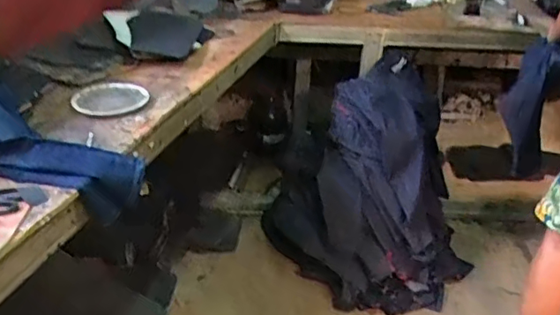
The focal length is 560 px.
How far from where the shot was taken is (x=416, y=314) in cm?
204.4

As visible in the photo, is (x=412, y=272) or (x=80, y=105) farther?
(x=412, y=272)

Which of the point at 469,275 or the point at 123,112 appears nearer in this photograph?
the point at 123,112

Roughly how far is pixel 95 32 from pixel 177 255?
0.95m

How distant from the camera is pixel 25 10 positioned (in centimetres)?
164.5

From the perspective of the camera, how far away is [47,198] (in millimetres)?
1055

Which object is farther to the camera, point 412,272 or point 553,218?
point 412,272

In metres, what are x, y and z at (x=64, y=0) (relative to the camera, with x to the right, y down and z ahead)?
(-0.671, -0.490, 1.747)

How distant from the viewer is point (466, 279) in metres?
2.23

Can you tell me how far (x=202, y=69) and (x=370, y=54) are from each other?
103.5cm

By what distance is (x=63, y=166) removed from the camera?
111.7 centimetres

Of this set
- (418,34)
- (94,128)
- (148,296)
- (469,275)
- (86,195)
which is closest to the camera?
(86,195)

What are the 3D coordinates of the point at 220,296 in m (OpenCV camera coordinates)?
(-0.224, 0.526, 2.117)

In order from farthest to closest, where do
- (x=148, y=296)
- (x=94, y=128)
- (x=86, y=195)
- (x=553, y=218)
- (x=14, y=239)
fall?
1. (x=148, y=296)
2. (x=553, y=218)
3. (x=94, y=128)
4. (x=86, y=195)
5. (x=14, y=239)

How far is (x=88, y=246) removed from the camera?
2.02 m

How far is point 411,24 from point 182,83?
5.074 feet

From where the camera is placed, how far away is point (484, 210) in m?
2.69

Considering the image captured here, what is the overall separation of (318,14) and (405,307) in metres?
1.38

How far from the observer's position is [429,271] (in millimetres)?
2164

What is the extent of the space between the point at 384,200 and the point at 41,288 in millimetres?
1194

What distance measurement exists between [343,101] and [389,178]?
1.288 ft

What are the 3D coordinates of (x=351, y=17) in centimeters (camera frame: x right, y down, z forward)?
(34.0, -66.7, 264.5)

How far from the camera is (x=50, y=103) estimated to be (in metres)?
1.40
